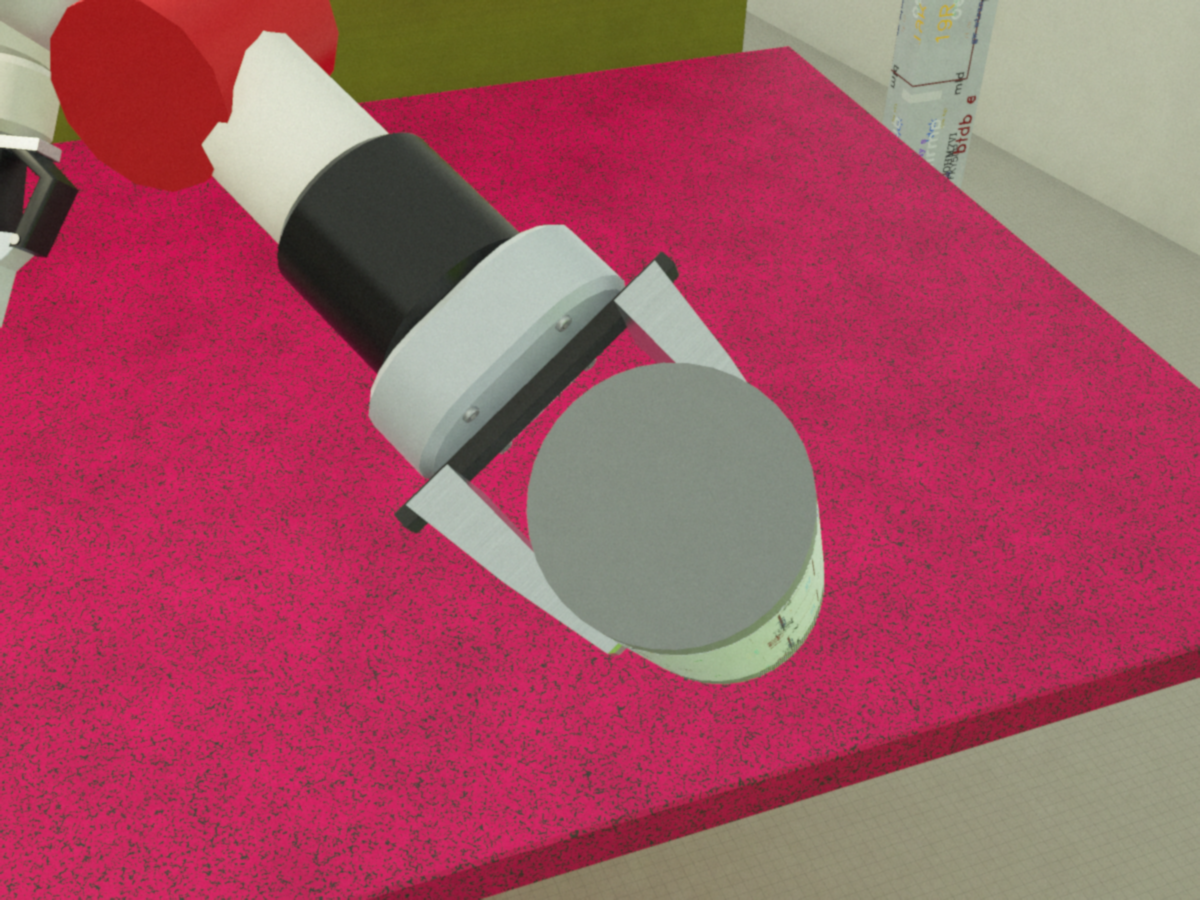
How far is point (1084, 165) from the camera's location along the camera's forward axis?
3.12 m

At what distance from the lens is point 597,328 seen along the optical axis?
0.41 m

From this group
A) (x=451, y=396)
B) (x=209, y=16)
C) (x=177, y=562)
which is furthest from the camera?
(x=177, y=562)

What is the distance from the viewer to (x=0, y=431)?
3.067 feet

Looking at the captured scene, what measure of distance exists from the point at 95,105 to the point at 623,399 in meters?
0.21

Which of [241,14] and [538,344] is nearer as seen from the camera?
[538,344]

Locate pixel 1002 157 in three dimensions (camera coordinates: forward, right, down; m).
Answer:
(3.265, 0.881, -0.640)

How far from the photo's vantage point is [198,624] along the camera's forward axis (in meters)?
0.81

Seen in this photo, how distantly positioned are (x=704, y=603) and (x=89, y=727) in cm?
53.8

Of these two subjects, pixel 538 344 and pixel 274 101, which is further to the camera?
pixel 274 101

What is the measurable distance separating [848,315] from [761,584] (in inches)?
31.48

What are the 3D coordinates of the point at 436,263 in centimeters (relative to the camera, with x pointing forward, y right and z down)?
(39.2, -4.3, -4.9)

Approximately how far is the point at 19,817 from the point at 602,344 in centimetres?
44.9

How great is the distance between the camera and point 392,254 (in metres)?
0.39

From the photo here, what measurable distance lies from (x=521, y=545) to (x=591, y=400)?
0.09 metres

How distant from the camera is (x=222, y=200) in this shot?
117.7 centimetres

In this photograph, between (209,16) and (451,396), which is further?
(209,16)

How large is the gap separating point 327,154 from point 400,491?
1.654 feet

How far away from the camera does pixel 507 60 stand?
1.48m

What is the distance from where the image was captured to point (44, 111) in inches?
25.41

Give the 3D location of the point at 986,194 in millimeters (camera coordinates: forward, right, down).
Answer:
(3127, 810, -535)

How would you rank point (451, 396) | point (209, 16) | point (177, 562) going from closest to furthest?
1. point (451, 396)
2. point (209, 16)
3. point (177, 562)

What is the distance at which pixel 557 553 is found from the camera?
0.30 m
